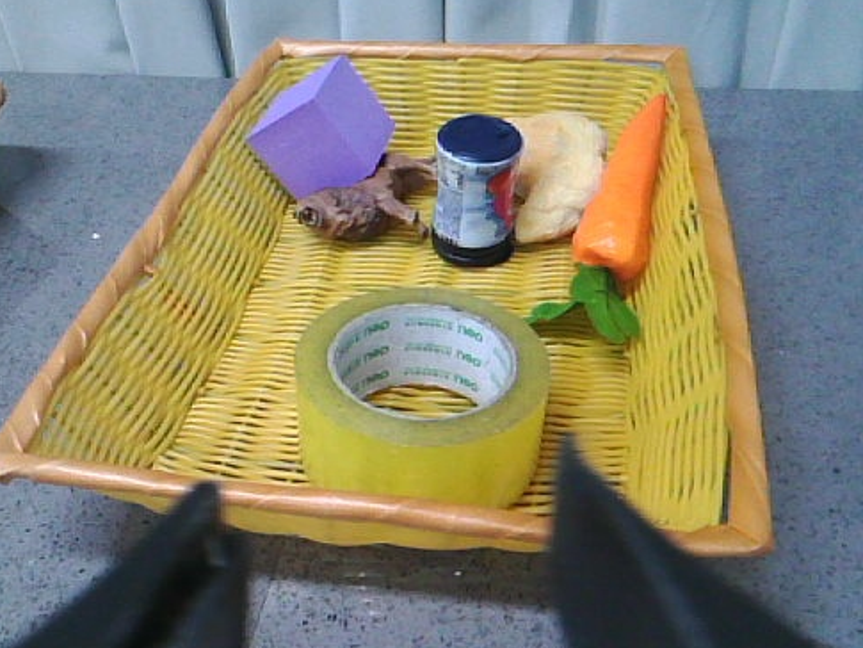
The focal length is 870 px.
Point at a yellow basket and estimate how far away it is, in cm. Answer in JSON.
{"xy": [164, 390], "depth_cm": 42.3}
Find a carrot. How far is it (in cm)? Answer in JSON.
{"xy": [612, 237], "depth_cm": 46.8}
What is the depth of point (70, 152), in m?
0.685
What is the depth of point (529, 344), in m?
0.389
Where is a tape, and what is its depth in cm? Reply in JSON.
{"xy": [394, 337], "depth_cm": 41.9}
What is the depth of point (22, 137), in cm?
71.0
